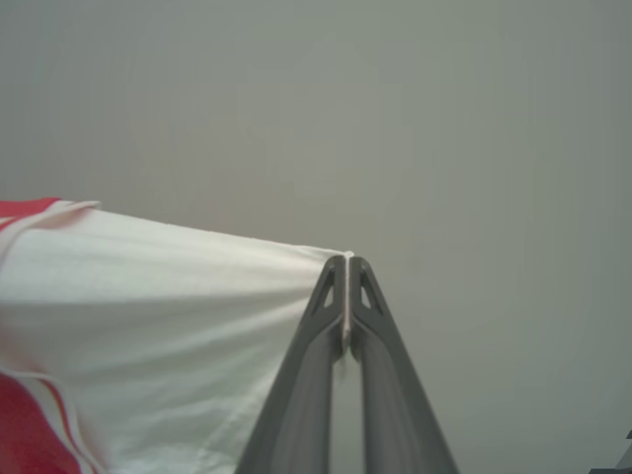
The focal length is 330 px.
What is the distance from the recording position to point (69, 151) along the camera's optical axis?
1.037ft

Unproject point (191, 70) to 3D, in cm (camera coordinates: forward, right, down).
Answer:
(27.6, -10.5, -14.1)

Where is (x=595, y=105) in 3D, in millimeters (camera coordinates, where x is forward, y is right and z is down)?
(292, 274, -129)

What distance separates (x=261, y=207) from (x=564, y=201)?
0.29 meters

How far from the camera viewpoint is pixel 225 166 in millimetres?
300

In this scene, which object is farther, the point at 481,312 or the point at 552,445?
the point at 552,445

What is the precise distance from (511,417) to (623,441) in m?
0.21

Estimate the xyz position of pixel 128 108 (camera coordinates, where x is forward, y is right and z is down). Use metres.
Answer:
(0.292, -0.166, -0.114)

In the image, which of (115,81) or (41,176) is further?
(41,176)

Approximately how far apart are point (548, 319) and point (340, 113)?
316 mm

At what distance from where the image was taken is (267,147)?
0.29 metres

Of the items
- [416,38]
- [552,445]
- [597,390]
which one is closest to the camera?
[416,38]

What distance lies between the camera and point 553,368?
0.37m

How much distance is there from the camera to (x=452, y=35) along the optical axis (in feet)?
0.89

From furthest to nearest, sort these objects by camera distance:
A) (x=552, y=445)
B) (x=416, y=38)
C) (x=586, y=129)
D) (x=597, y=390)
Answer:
(x=552, y=445), (x=597, y=390), (x=586, y=129), (x=416, y=38)

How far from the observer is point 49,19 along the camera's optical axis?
30.7 cm

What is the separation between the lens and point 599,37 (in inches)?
10.96

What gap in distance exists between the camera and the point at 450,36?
0.893 ft

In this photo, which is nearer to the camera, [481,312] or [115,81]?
[115,81]

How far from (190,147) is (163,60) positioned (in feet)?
0.24

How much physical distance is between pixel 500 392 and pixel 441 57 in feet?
1.29

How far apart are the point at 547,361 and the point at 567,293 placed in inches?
3.86

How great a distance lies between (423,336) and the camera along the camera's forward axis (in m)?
0.36
